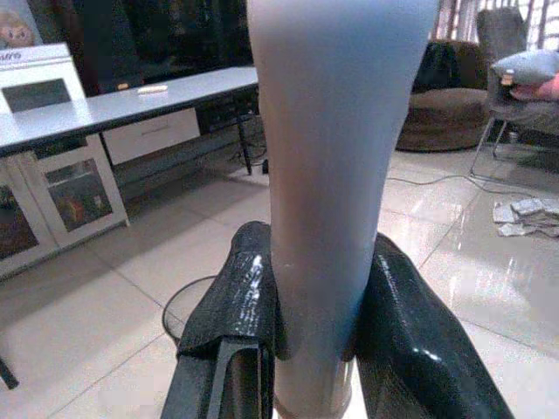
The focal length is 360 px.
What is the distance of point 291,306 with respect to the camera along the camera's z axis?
6.8cm

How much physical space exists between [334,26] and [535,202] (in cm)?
157.8

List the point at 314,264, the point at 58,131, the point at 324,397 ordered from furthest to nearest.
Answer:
the point at 58,131 → the point at 324,397 → the point at 314,264

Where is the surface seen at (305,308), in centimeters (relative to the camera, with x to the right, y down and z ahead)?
(0.4, 1.8, 6.7)

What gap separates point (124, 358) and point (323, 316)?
1125mm

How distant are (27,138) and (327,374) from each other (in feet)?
3.406

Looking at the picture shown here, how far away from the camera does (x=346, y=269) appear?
0.204ft

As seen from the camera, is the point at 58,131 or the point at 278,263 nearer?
the point at 278,263

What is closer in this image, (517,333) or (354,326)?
(354,326)

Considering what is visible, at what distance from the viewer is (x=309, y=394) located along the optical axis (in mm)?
83

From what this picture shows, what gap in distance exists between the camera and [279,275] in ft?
0.218

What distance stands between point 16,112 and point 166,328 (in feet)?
3.616

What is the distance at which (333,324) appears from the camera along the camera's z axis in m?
0.069

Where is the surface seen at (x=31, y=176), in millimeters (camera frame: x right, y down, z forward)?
(-971, -127, 1379)

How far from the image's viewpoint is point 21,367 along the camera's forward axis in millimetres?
1033

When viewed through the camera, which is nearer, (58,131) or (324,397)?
(324,397)

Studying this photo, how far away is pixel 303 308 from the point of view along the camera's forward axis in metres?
0.067

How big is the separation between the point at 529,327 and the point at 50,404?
127.2 centimetres

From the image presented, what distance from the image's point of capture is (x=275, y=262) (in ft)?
0.217

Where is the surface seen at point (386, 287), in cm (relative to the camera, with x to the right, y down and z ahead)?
(1.9, 1.4, 6.6)

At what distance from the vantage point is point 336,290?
6.4 cm

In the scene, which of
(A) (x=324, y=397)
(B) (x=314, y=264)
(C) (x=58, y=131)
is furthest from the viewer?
(C) (x=58, y=131)
